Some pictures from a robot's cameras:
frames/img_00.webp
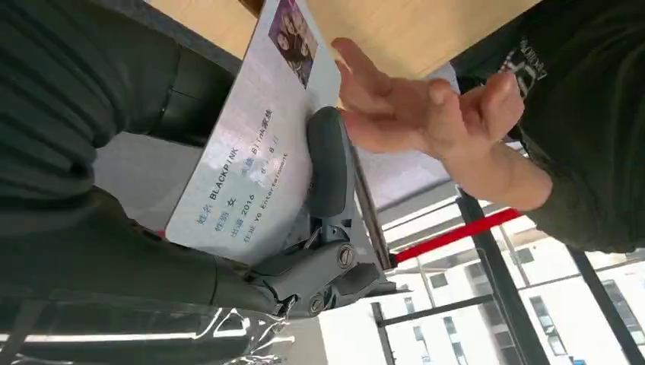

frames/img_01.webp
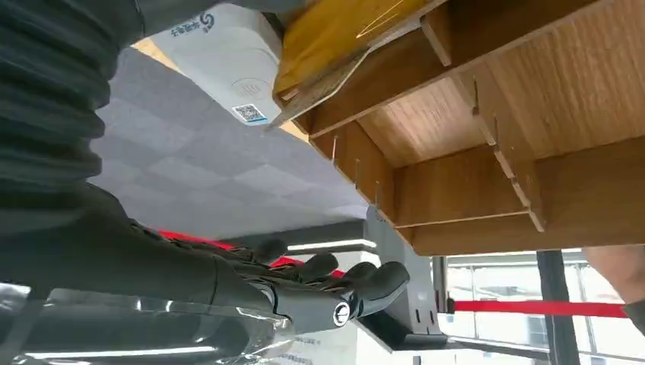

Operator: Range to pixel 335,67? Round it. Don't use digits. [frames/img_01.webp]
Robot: Seventeen centimetres
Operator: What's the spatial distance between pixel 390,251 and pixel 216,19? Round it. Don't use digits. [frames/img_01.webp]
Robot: One hundred twenty-four centimetres
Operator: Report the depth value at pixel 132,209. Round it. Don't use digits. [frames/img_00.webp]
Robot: Two hundred thirty-seven centimetres
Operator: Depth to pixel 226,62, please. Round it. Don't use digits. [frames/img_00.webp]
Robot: One hundred thirty-seven centimetres
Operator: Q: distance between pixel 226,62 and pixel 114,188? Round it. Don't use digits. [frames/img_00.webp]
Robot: One hundred twenty-six centimetres
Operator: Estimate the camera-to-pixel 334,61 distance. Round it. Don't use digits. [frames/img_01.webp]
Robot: Seventeen centimetres
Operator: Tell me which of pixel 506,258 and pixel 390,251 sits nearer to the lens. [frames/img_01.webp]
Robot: Pixel 390,251
